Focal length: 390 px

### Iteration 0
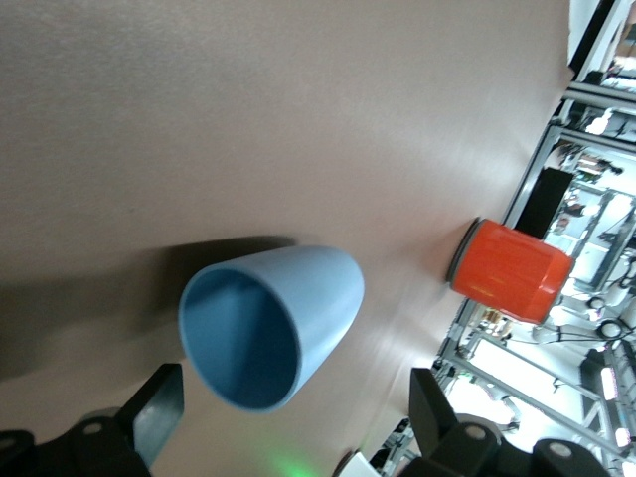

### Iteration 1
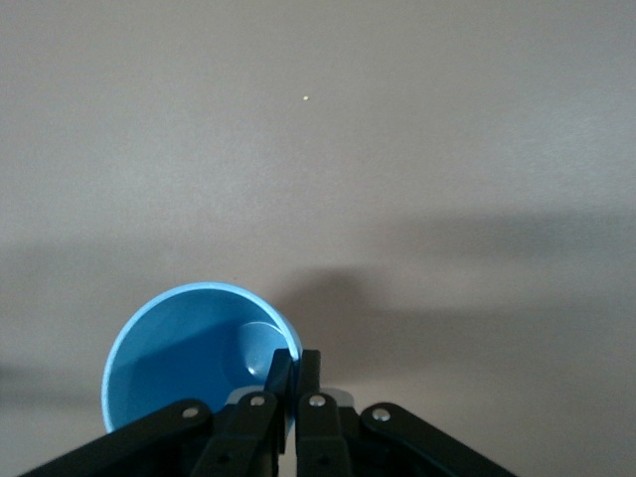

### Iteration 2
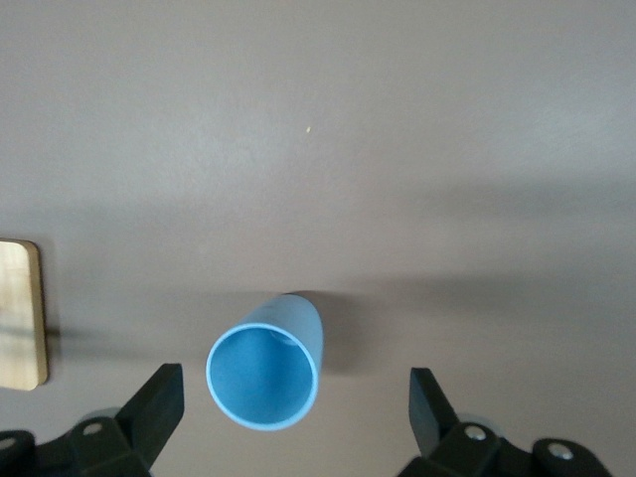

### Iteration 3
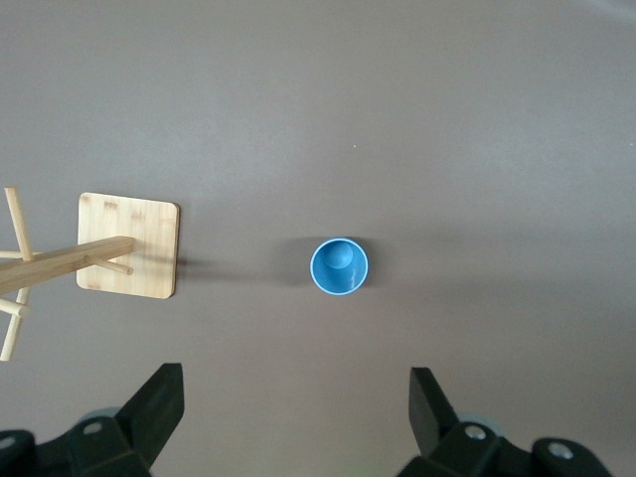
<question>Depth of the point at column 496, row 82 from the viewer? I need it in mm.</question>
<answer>591 millimetres.</answer>
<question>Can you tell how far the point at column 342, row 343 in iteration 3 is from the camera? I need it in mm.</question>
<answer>654 millimetres.</answer>
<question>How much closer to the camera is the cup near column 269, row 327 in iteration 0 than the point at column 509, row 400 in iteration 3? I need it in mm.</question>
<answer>430 millimetres.</answer>
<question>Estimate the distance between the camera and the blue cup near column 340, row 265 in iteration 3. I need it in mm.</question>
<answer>631 millimetres.</answer>
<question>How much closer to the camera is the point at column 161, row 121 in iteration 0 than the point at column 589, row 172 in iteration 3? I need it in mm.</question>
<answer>454 millimetres.</answer>
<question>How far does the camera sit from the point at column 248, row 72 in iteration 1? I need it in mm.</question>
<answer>259 millimetres.</answer>
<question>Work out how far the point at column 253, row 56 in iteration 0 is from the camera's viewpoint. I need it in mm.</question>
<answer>176 millimetres.</answer>
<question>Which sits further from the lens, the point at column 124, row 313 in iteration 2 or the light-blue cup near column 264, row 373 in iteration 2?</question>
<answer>The point at column 124, row 313 in iteration 2.</answer>
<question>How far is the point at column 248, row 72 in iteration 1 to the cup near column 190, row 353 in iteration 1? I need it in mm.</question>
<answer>185 millimetres.</answer>
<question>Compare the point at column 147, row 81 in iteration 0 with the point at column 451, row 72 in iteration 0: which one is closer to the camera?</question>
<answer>The point at column 147, row 81 in iteration 0.</answer>
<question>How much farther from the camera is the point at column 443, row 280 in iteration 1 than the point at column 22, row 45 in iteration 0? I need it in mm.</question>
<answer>150 millimetres.</answer>
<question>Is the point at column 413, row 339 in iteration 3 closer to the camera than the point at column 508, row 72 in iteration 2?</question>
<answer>No.</answer>
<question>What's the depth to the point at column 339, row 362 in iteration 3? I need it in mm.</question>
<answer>659 millimetres.</answer>
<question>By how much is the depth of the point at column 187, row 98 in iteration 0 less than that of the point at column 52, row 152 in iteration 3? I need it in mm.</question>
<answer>462 millimetres.</answer>
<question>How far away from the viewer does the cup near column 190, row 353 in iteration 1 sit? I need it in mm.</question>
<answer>191 millimetres.</answer>
